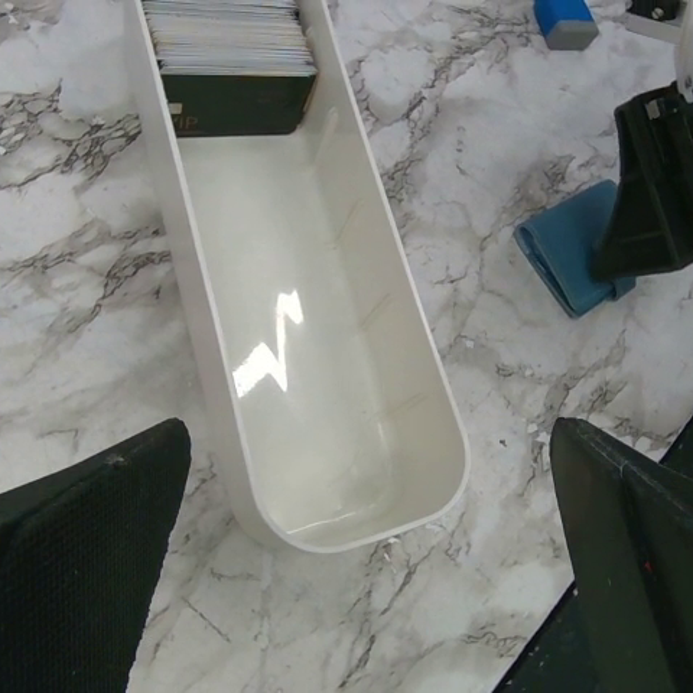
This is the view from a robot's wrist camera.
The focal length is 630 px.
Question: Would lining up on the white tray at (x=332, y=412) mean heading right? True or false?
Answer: false

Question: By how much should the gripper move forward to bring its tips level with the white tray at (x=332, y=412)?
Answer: 12.2 cm

